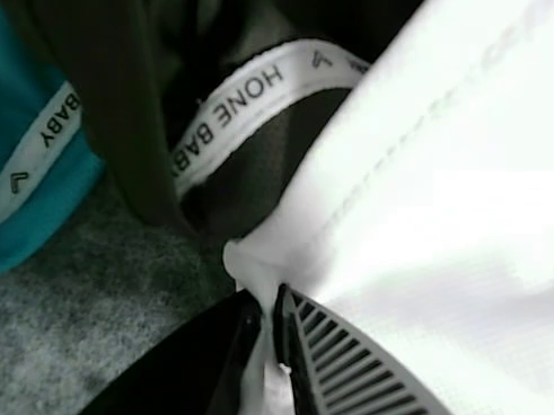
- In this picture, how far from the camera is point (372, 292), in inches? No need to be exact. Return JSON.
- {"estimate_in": 5}
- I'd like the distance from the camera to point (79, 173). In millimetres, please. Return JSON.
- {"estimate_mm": 111}
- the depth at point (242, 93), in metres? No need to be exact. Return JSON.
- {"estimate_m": 0.08}
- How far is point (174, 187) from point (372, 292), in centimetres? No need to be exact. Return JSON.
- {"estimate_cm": 6}
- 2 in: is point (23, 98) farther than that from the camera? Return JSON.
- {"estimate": true}
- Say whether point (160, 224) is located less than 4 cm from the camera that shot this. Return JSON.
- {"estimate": false}
